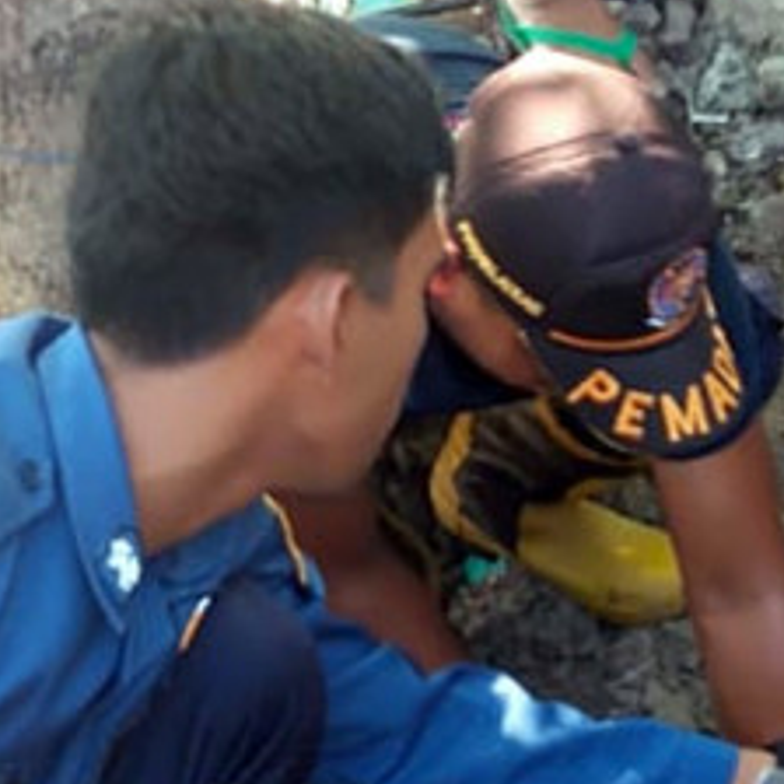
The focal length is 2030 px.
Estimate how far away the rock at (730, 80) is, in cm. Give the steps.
Edges: (726, 38), (726, 114)
Physical size ≈ 13.6 cm
Apparent size = 114 - 38 = 76 px
Depth = focal length × physical size / apparent size = 2030 × 13.6 / 76 = 363.3 cm
